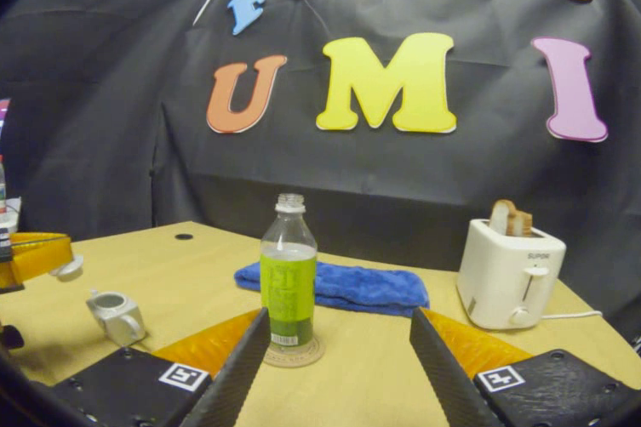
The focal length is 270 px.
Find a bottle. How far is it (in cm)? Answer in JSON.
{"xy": [287, 257], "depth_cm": 27.2}
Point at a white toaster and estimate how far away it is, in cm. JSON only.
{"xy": [510, 265], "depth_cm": 31.9}
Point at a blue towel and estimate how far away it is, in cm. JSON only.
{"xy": [355, 288], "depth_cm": 45.6}
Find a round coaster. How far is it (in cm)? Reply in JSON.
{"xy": [283, 356], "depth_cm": 28.3}
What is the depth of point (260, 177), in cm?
77.6
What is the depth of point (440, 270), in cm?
61.0
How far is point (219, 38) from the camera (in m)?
0.92
